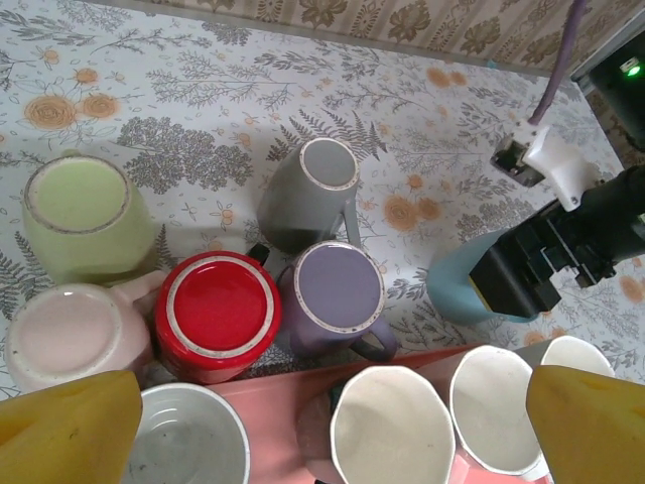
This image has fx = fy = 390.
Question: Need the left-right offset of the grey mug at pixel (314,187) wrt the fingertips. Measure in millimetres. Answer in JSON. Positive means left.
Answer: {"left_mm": 11}

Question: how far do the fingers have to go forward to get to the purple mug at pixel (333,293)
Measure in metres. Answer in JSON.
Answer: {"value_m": 0.177}

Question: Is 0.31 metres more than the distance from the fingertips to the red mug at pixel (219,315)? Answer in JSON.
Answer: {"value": true}

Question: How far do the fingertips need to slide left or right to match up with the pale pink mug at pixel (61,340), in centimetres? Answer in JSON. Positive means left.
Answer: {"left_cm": 14.3}

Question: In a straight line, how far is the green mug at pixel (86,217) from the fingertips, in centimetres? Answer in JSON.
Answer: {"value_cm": 21.2}

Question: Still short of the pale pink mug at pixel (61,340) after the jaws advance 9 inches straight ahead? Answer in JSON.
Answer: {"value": false}

